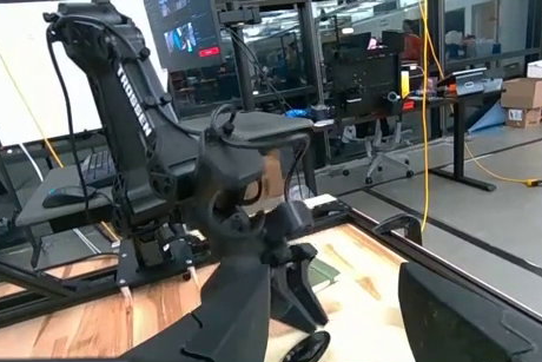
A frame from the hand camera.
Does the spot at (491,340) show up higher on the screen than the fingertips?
No.
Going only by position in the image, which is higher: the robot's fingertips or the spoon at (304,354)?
The robot's fingertips.
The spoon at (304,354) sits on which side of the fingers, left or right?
Left.
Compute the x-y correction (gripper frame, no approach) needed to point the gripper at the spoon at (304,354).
Left: 11 millimeters / down: 229 millimeters.
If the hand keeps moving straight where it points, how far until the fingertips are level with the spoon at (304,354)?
Roughly 234 millimeters.
